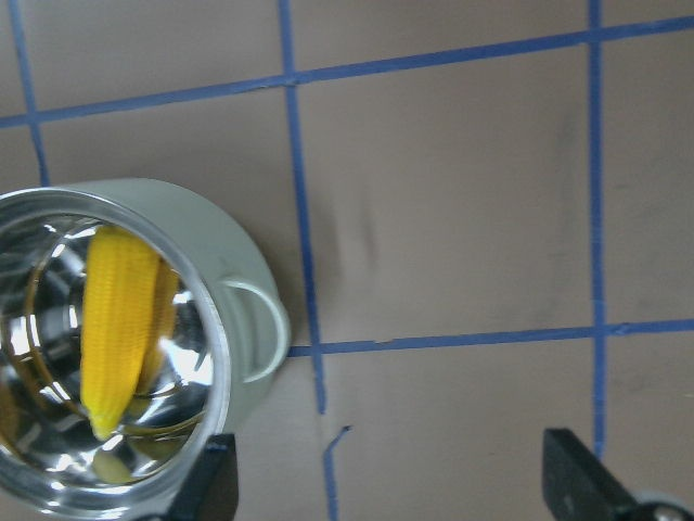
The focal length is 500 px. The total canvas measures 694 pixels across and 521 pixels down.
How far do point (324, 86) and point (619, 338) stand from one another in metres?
0.326

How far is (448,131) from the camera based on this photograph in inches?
16.35

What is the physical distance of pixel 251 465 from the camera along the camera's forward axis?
19.30 inches

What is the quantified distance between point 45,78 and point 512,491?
0.567 m

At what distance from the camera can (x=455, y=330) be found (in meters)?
0.442

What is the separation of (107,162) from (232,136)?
122 millimetres

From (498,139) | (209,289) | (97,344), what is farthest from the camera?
(498,139)

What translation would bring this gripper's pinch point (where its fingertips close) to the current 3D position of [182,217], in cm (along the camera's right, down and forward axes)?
(-12.7, -8.9, 19.0)

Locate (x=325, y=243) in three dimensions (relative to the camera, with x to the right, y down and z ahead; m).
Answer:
(-0.020, -0.016, 0.445)

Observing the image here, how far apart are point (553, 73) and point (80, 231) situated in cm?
40.0

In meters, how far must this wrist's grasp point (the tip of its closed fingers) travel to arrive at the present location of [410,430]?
0.320

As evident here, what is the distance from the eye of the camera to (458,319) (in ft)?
1.443

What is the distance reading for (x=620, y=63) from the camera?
0.389 m

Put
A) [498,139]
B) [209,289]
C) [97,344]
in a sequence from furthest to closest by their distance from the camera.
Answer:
[498,139], [97,344], [209,289]

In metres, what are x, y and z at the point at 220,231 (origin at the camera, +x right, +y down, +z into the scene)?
(-0.097, -0.023, 0.382)

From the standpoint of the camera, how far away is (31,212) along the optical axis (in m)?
0.337

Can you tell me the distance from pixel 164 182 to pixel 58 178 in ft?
0.421

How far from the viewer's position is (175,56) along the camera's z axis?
1.429 feet

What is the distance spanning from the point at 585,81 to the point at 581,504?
1.192 ft

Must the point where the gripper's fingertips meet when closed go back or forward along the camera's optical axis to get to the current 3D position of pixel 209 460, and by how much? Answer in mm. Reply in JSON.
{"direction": "back", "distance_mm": 32}

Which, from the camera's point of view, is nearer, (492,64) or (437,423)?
(492,64)

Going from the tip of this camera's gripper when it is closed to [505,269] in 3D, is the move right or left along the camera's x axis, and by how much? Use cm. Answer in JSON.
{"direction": "right", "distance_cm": 12.1}

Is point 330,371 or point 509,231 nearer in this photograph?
point 509,231

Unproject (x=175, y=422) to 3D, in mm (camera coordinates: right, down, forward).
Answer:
(-145, 135, 422)

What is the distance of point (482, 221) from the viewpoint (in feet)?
1.390

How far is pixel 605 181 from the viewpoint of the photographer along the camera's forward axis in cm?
40.5

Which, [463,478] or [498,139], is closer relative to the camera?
[498,139]
